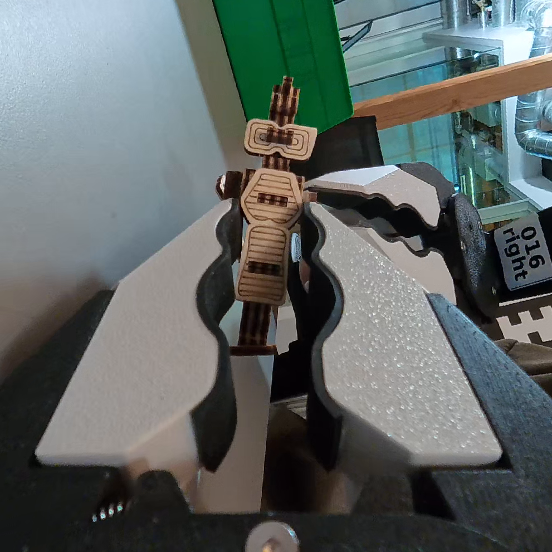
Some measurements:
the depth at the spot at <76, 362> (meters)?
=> 0.079m from the camera.
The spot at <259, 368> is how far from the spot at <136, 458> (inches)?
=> About 9.2in apart.
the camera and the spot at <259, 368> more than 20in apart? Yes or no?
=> No
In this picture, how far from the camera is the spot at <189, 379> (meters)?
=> I'd estimate 0.076m.
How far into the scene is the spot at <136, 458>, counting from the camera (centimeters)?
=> Around 6.6cm.
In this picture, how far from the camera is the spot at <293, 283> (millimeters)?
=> Close to 218mm.
